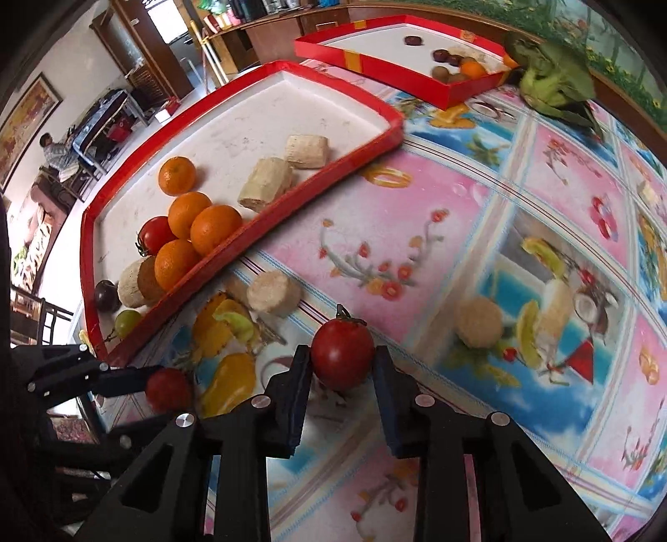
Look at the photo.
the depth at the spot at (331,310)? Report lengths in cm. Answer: I'd estimate 14.4 cm.
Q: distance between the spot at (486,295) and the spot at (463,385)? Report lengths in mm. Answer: Close to 52 mm.
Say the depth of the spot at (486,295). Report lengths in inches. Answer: Looks like 5.1 in.
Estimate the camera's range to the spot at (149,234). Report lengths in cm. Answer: Close to 14.7 cm.
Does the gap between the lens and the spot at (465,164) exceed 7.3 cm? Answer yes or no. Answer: yes
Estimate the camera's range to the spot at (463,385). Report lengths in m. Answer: Somewhere near 0.117 m.
